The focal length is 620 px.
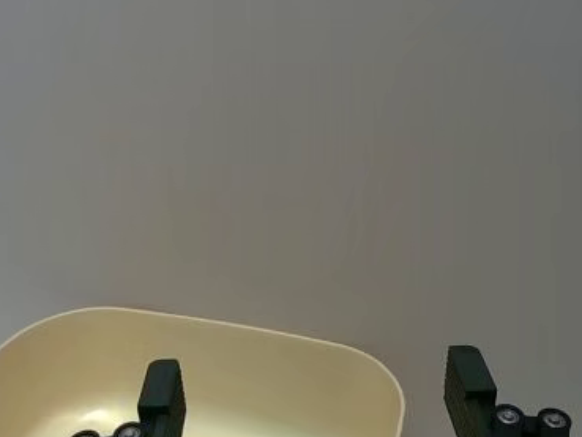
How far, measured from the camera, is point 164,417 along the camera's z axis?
15.6cm

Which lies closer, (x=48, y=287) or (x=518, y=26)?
(x=518, y=26)

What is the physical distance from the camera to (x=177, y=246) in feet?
1.26

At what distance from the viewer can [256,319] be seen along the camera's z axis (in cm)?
38.8

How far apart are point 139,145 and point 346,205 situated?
125mm

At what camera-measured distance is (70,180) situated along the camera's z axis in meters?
0.39

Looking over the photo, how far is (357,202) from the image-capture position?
336mm

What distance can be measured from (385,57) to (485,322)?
15.4 cm

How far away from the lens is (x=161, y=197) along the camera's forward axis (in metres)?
0.37

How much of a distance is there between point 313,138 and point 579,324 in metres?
0.17

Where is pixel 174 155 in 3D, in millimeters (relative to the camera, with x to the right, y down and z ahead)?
(-67, -36, 358)

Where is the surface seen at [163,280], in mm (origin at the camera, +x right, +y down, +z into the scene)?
(-82, 40, 399)

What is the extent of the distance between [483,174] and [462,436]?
177 mm

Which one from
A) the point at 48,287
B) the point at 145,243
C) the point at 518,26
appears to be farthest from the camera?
the point at 48,287

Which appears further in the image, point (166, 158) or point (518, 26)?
point (166, 158)

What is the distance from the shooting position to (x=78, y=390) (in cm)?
41.8

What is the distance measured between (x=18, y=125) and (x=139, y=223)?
0.310 ft

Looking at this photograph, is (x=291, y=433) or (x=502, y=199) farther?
(x=291, y=433)

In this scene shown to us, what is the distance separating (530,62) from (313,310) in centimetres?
18.3

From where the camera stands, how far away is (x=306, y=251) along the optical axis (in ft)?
1.17

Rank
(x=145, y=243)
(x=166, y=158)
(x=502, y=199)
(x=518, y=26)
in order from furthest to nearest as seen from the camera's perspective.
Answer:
1. (x=145, y=243)
2. (x=166, y=158)
3. (x=502, y=199)
4. (x=518, y=26)

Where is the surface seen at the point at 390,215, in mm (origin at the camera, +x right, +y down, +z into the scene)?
(53, -2, 333)

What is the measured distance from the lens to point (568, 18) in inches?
10.64
